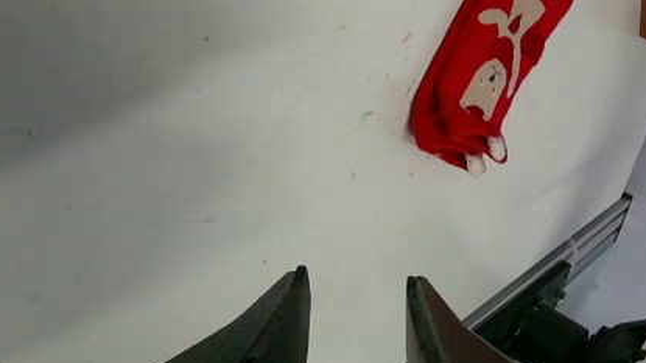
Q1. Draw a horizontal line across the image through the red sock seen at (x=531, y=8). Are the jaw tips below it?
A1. yes

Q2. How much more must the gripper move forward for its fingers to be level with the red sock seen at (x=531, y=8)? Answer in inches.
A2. 8.2

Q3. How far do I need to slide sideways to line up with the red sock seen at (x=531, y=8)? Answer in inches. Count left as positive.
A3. -3.3

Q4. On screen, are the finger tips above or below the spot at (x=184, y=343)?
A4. above

